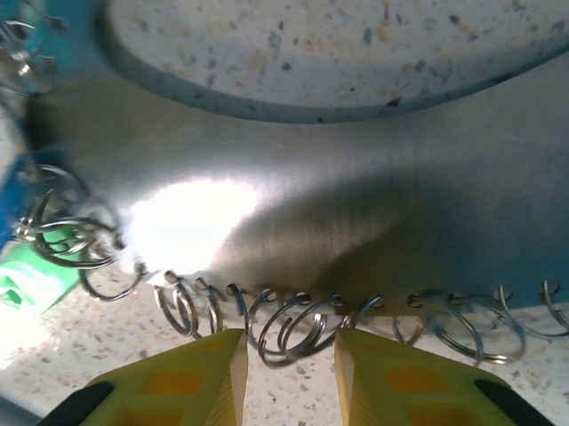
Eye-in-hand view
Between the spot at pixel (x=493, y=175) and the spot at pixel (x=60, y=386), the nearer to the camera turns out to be the spot at pixel (x=493, y=175).
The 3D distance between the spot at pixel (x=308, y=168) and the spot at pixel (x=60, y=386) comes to fourteen centimetres.
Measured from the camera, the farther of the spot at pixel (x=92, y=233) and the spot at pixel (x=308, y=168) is the spot at pixel (x=92, y=233).
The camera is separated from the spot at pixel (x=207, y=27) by eight centimetres.
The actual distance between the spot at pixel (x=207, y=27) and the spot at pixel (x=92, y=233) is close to seven centimetres.
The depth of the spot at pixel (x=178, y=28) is eight centimetres.
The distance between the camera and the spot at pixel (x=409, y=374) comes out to seven centimetres.
